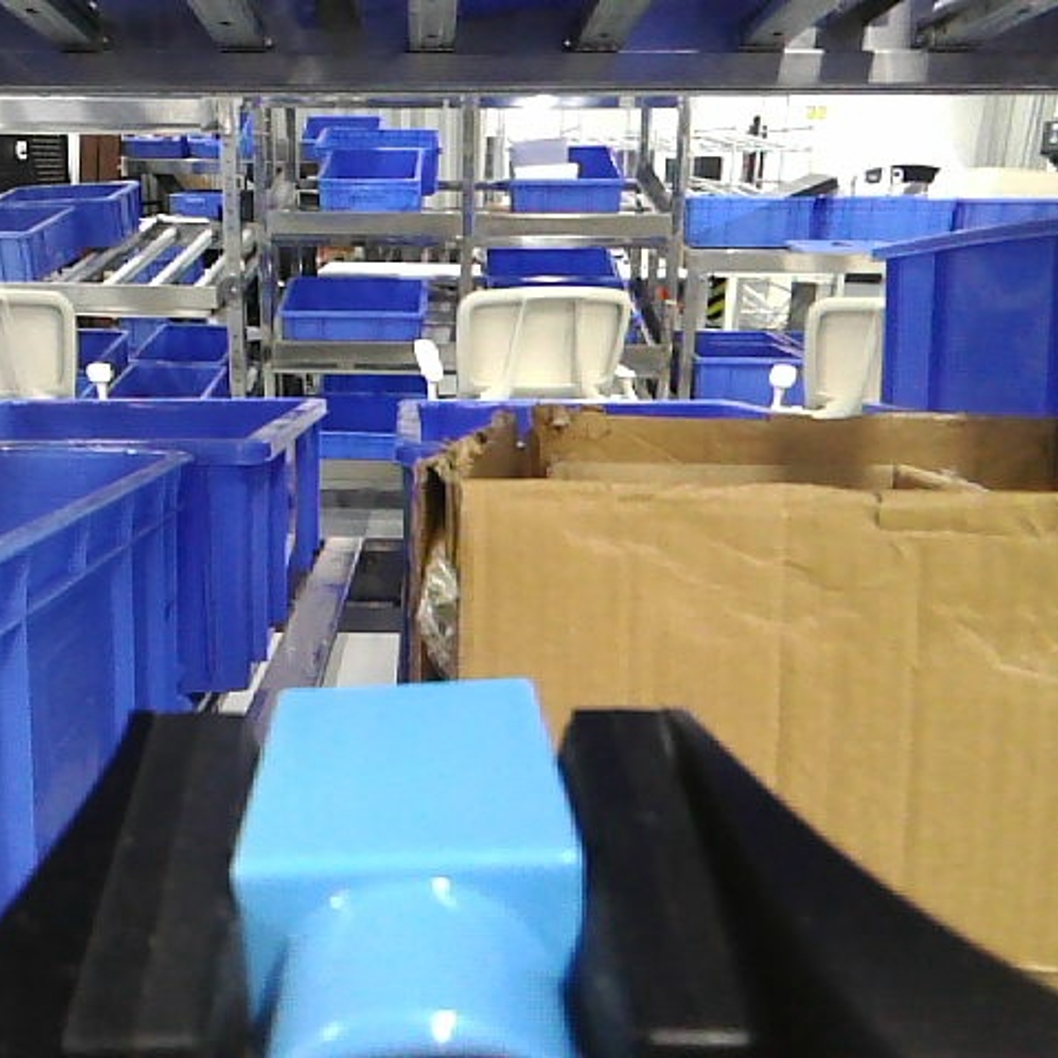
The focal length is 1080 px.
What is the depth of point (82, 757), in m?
0.475
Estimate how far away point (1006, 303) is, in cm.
85.7
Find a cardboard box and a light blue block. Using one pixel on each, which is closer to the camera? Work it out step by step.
Cardboard box: at (891, 644), depth ≈ 34.4 cm
Light blue block: at (411, 865), depth ≈ 8.7 cm
Comparison: 8.7 < 34.4
Closer: light blue block
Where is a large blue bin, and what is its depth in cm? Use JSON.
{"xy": [999, 309], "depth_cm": 86.6}
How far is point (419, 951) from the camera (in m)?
0.081
